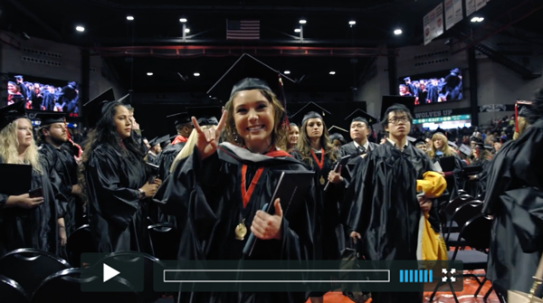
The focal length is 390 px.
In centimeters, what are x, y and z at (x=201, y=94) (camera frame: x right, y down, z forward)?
(-524, -426, 2884)

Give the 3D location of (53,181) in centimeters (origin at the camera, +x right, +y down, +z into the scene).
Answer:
(-255, 35, 453)

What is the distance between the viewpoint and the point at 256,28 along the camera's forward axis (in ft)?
55.4

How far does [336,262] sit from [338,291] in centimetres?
80

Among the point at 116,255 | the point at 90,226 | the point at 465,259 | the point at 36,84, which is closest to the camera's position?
the point at 116,255

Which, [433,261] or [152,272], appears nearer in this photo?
[152,272]

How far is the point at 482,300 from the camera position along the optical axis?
419 cm

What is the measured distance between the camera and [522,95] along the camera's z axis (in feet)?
70.1

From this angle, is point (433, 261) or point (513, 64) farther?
point (513, 64)

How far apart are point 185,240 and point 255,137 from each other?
1.81ft

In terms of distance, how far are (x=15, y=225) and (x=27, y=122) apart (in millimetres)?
1043

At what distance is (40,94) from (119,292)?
2014 cm

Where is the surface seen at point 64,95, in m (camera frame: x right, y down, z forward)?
(-10.60, -2.88, 19.80)

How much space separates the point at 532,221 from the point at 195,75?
966 inches

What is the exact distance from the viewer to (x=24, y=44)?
18531 mm

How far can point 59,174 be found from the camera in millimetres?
5176

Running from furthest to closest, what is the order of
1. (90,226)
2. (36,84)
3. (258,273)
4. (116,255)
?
(36,84)
(90,226)
(116,255)
(258,273)

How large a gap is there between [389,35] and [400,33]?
160 cm

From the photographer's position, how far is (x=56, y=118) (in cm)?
518

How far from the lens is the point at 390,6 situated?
18062mm

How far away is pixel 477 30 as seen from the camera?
1822 centimetres

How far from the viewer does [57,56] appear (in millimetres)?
19859

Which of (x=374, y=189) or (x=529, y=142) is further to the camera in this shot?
(x=374, y=189)
